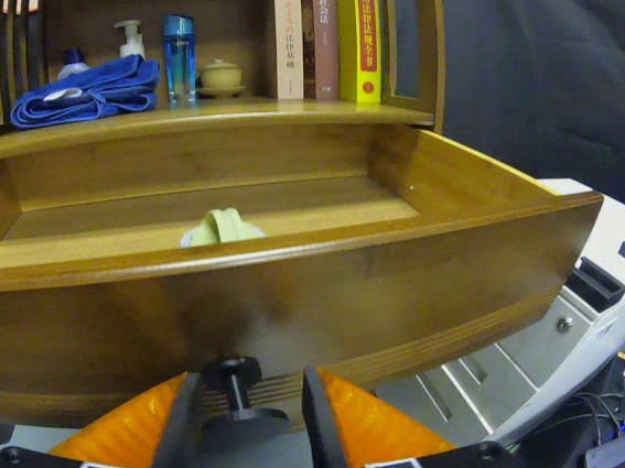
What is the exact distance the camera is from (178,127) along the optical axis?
0.30m

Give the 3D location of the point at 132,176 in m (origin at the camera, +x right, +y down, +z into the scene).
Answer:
(-0.227, -0.086, 0.416)

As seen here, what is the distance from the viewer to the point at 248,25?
573 mm

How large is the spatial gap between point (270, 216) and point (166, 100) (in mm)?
365

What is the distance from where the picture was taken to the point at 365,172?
0.53 m

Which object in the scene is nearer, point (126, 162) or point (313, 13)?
point (126, 162)

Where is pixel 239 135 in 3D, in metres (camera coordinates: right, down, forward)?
(-0.088, -0.143, 0.434)

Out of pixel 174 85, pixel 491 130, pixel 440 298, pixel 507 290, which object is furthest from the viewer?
pixel 491 130

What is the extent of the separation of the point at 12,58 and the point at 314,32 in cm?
47.1

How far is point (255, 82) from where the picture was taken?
63.5 cm

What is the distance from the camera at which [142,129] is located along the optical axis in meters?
0.29

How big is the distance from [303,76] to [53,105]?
37.5cm

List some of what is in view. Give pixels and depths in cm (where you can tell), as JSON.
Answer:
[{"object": "blue bottle", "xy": [180, 56], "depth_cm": 51.7}, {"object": "black round knob", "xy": [234, 372], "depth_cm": 14.7}, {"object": "folded blue towel", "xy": [84, 91], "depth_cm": 35.1}, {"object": "white pump bottle", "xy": [130, 37], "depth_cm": 48.5}, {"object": "wooden countertop", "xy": [238, 115], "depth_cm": 32.3}, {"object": "wooden drawer", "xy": [195, 308]}]

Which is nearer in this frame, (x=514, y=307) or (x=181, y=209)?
(x=514, y=307)

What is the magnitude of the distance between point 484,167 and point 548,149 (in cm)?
130.7

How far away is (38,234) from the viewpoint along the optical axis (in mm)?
333

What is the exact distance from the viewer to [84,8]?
440mm

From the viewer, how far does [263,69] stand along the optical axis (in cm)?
61.5
